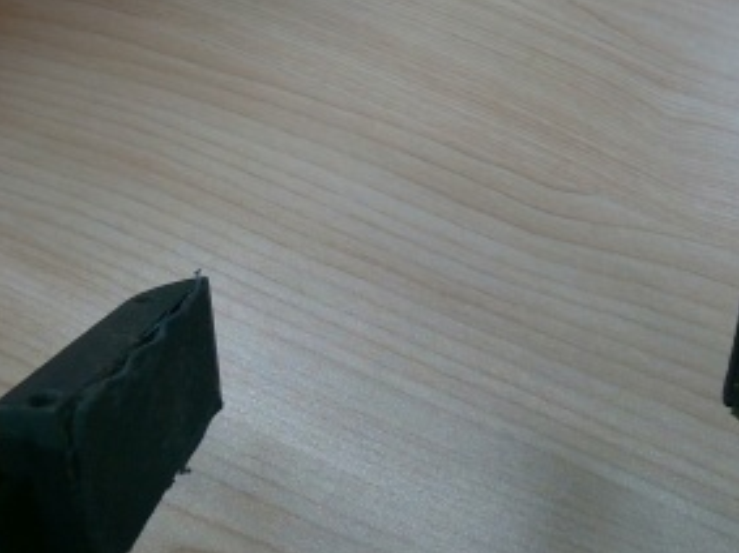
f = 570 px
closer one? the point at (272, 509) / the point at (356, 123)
the point at (272, 509)

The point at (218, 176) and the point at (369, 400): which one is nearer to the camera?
the point at (369, 400)

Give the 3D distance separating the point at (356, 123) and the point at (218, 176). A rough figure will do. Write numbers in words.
five centimetres

